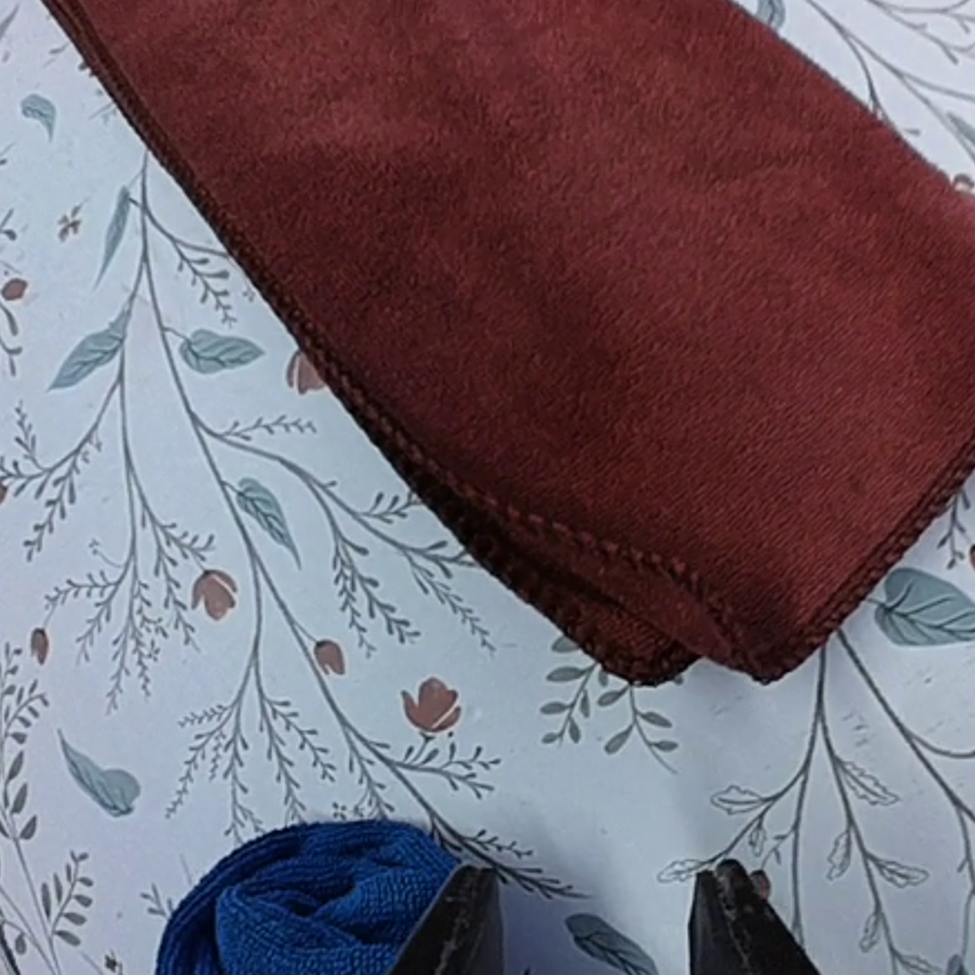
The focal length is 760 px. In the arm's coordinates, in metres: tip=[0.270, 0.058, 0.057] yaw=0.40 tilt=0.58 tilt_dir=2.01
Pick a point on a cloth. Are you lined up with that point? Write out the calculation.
Cloth: at (283, 940)
Spot straight below the gripper: (602, 796)
Gap right in the picture ≈ -0.054 m
Gap up in the picture ≈ -0.018 m
Picture right, in the arm's axes = (cos(yaw), sin(yaw)) = (cos(0.40), sin(0.40)) = (0.921, 0.389)
Picture up, in the arm's axes = (-sin(yaw), cos(yaw)) = (-0.389, 0.921)
Move = gap right * picture right + gap up * picture up = -0.054 * (0.921, 0.389) + (-0.018) * (-0.389, 0.921) = (-0.043, -0.038) m
Goal = tip + move = (0.270, 0.058) + (-0.043, -0.038) = (0.227, 0.020) m
Distance to move = sqrt((-0.043)^2 + (-0.038)^2) = 0.057 m
Lined up (within 0.02 m)? 0.057 >= 0.02, so no
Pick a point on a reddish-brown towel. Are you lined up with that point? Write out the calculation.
Reddish-brown towel: at (660, 317)
Spot straight below the gripper: (602, 796)
Gap right in the picture ≈ 0.015 m
Gap up in the picture ≈ 0.101 m
Picture right, in the arm's axes = (cos(yaw), sin(yaw)) = (cos(0.40), sin(0.40)) = (0.921, 0.389)
Picture up, in the arm's axes = (-sin(yaw), cos(yaw)) = (-0.389, 0.921)
Move = gap right * picture right + gap up * picture up = 0.015 * (0.921, 0.389) + 0.101 * (-0.389, 0.921) = (-0.025, 0.099) m
Goal = tip + move = (0.270, 0.058) + (-0.025, 0.099) = (0.245, 0.157) m
Distance to move = sqrt((-0.025)^2 + 0.099^2) = 0.102 m
Lined up (within 0.02 m)? 0.102 >= 0.02, so no
